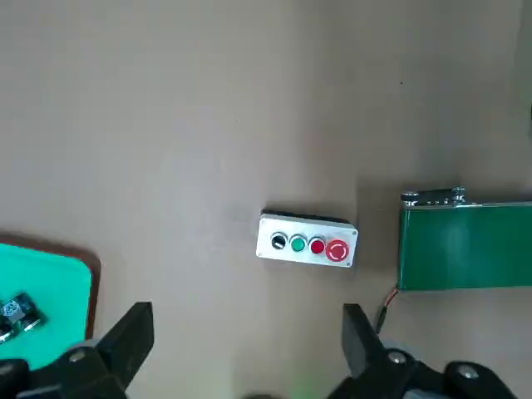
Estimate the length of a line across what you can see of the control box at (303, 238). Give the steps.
Real size ≈ 16.9 cm
Edges: (258, 233), (355, 245)
Size in the image = √((355 - 258)² + (245 - 233)²) = 98 px
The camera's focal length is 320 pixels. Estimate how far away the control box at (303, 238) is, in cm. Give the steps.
Depth = focal length × real size / size in the image = 320 × 16.9 / 98 = 55.2 cm
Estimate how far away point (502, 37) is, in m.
0.556
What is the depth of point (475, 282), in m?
0.579
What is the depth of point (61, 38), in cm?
55.0
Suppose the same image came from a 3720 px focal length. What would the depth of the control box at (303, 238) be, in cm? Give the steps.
Depth = focal length × real size / size in the image = 3720 × 16.9 / 98 = 641.5 cm
